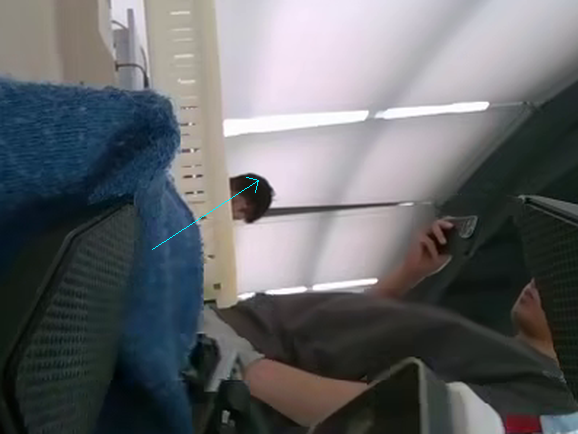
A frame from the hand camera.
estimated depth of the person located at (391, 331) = 976 mm.
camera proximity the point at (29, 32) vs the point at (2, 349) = The point at (2, 349).
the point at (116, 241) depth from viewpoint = 95 mm.
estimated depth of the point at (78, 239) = 77 mm.
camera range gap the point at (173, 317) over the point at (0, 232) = 34 mm.
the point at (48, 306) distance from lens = 68 mm.
